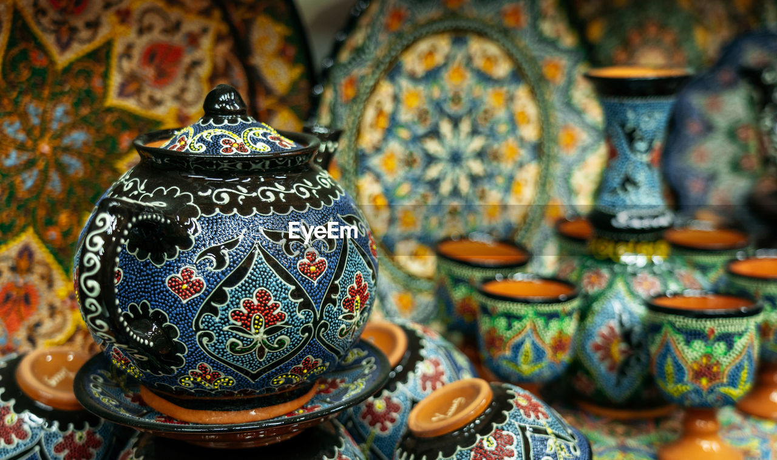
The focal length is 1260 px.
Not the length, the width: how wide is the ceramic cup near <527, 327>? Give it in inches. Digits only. 2.5
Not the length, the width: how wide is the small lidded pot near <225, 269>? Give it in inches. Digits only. 5.7
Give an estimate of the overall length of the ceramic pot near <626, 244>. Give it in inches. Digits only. 9.4
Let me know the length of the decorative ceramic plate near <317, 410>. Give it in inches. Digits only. 6.1
